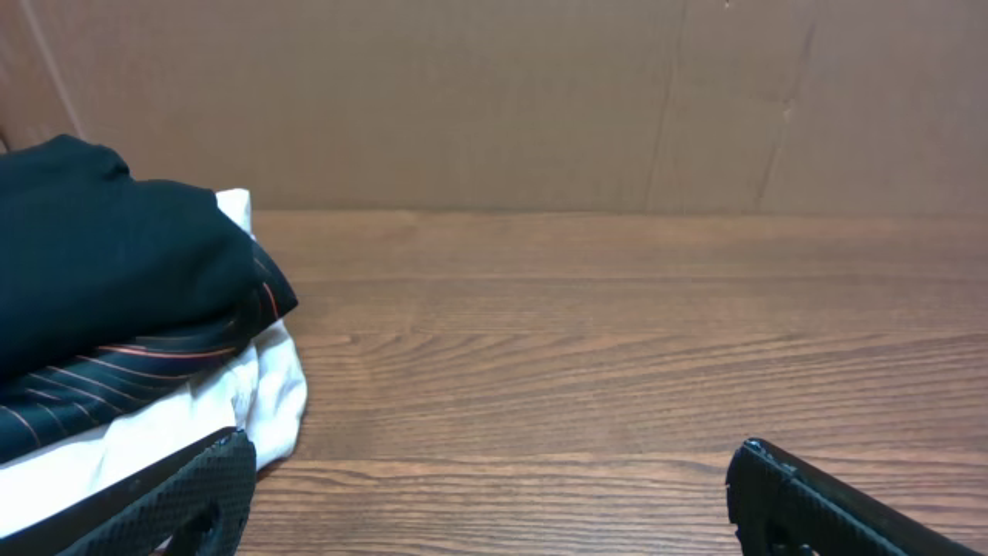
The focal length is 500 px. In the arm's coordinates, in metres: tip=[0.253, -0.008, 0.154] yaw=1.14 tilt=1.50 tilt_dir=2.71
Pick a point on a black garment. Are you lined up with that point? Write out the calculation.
Black garment: at (128, 263)
Where the gripper would land if lowered straight down: below the image
Error right in the image ≈ -0.173 m
Error up in the image ≈ 0.144 m
Image right, in the arm's axes = (cos(yaw), sin(yaw)) = (cos(1.14), sin(1.14)) = (0.418, 0.909)
Image up, in the arm's axes = (-sin(yaw), cos(yaw)) = (-0.909, 0.418)
Move = error right × image right + error up × image up = -0.173 × (0.418, 0.909) + 0.144 × (-0.909, 0.418) = (-0.203, -0.097) m
Target = tip + move = (0.253, -0.008) + (-0.203, -0.097) = (0.050, -0.105) m
Distance to move = √((-0.203)² + (-0.097)²) = 0.225 m
Lined up (within 0.02 m)? 0.225 ≥ 0.02, so no
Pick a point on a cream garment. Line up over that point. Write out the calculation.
Cream garment: at (249, 396)
Where the gripper would land if lowered straight down: below the image
Error right in the image ≈ -0.131 m
Error up in the image ≈ 0.142 m
Image right, in the arm's axes = (cos(yaw), sin(yaw)) = (cos(1.14), sin(1.14)) = (0.418, 0.909)
Image up, in the arm's axes = (-sin(yaw), cos(yaw)) = (-0.909, 0.418)
Move = error right × image right + error up × image up = -0.131 × (0.418, 0.909) + 0.142 × (-0.909, 0.418) = (-0.184, -0.060) m
Target = tip + move = (0.253, -0.008) + (-0.184, -0.060) = (0.069, -0.068) m
Distance to move = √((-0.184)² + (-0.060)²) = 0.194 m
Lined up already (within 0.02 m)? 0.194 ≥ 0.02, so no
